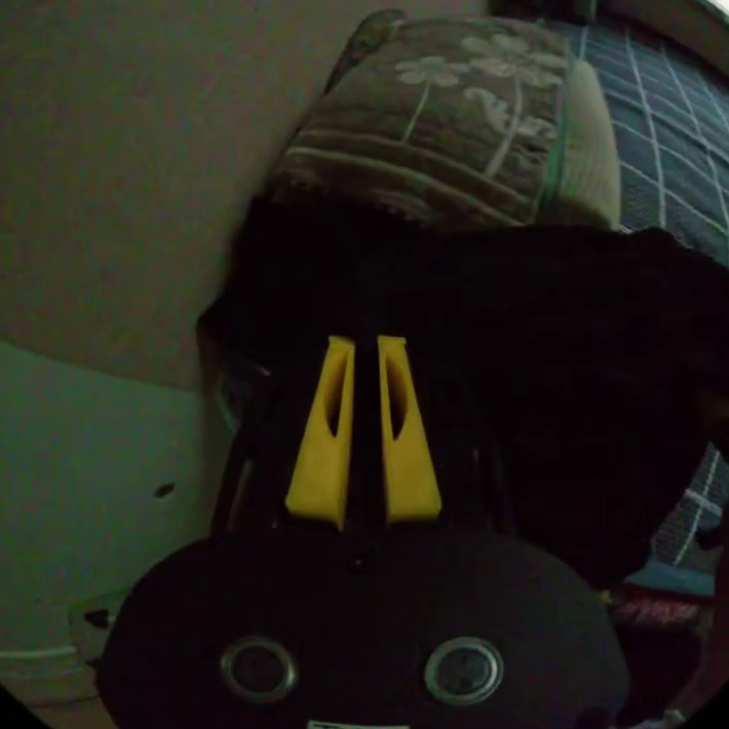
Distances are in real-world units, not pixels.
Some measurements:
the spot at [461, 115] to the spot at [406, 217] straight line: 10 inches.
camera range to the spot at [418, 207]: 19 inches.
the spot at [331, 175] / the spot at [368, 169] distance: 3 inches.
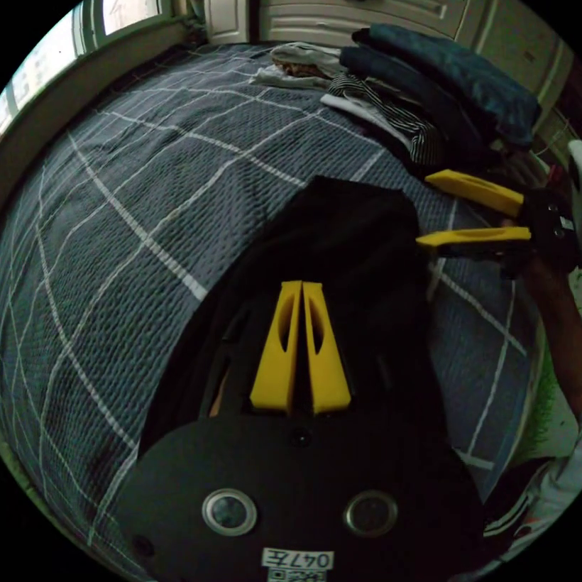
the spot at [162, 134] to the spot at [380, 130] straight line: 21 inches.
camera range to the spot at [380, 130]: 12 inches.
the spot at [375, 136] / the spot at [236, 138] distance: 12 inches.
